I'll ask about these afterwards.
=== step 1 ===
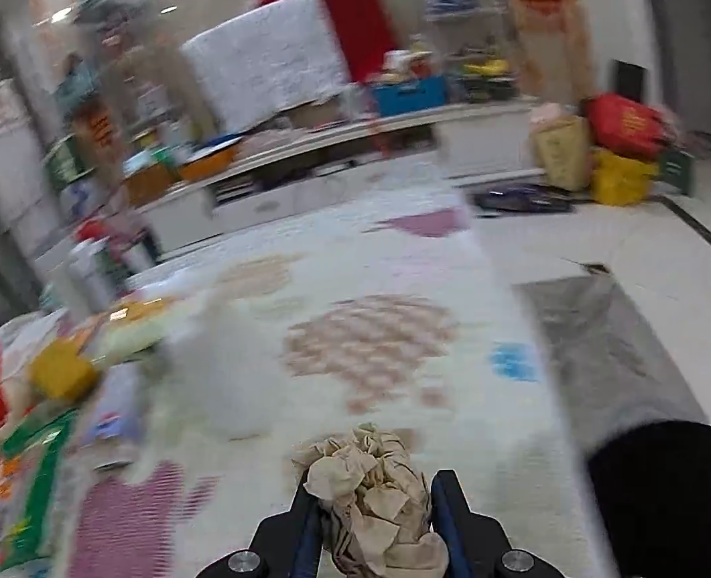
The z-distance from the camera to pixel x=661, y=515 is 22.1 centimetres.
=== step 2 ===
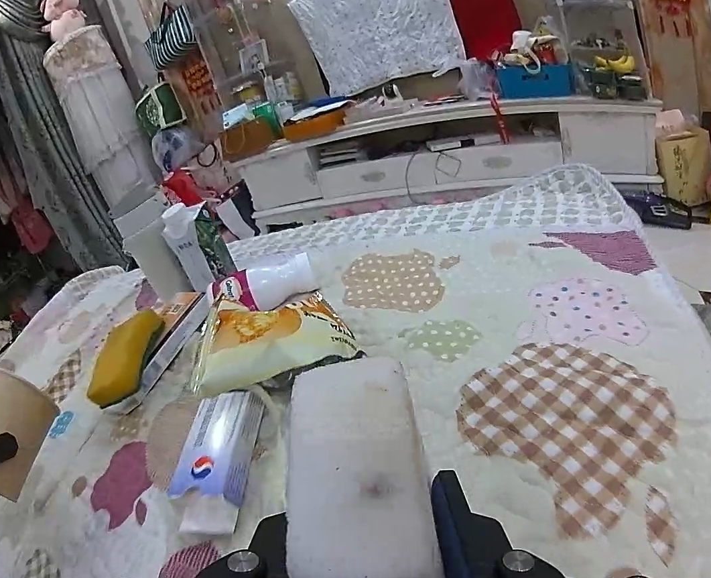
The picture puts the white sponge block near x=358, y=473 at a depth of 8.4 centimetres.
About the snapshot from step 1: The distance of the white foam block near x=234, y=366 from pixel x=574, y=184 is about 184.7 centimetres.
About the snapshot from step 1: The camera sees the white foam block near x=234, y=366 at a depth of 24.2 centimetres.
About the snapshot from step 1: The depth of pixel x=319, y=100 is 179.9 centimetres.
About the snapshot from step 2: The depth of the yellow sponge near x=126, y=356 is 33.6 centimetres.
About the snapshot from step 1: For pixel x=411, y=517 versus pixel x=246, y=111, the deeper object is pixel x=246, y=111.
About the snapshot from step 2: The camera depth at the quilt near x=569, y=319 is 27.9 centimetres.
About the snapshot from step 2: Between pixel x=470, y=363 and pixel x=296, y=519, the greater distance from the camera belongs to pixel x=470, y=363.
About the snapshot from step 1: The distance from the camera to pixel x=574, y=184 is 165.6 centimetres.
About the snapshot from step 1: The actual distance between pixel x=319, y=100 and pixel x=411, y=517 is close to 196.5 centimetres.
